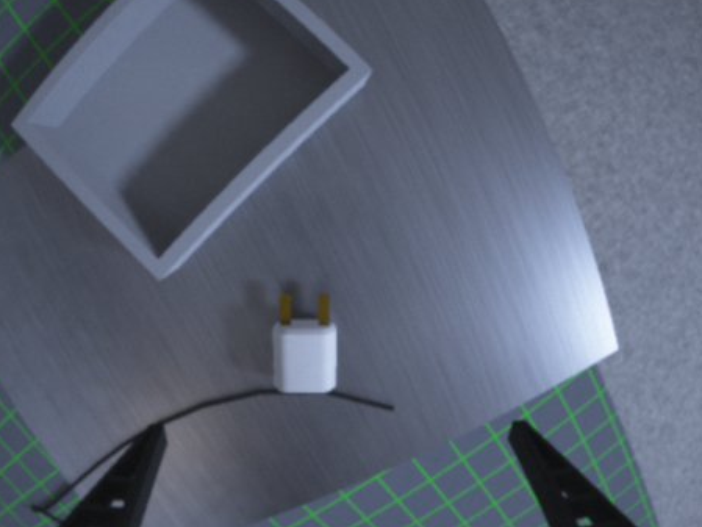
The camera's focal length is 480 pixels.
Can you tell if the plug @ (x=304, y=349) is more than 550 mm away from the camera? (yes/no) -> No.
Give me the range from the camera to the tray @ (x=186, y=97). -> 25.9 cm.
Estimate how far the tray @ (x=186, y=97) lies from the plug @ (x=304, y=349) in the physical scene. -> 16.1 cm.
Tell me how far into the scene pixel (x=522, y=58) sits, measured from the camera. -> 97.3 cm.
